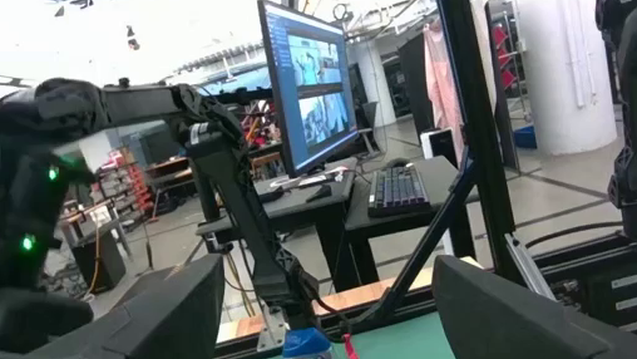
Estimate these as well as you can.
How far away from the viewer does the point at [332, 200] sit?
A: 108 centimetres
B: 231 centimetres
C: 494 centimetres
Answer: A
Would you say the point at [413, 320] sits under 85 centimetres away from the camera?
A: No
B: Yes
Answer: B
nearer the camera? the point at [176, 203] or the point at [531, 74]
A: the point at [176, 203]
B: the point at [531, 74]
Answer: B
How far is the point at [122, 278] from me, looking through this camera?
A: 1143 centimetres
B: 1995 centimetres
C: 375 centimetres
D: 655 centimetres
Answer: C
In this picture, how far from the camera is the point at [55, 326]?
A: 46 centimetres
B: 85 centimetres
C: 25 centimetres
Answer: C
In this photo, does the point at [556, 32] lie less than 600 centimetres from the point the shot was taken from?
A: Yes
B: No
Answer: A
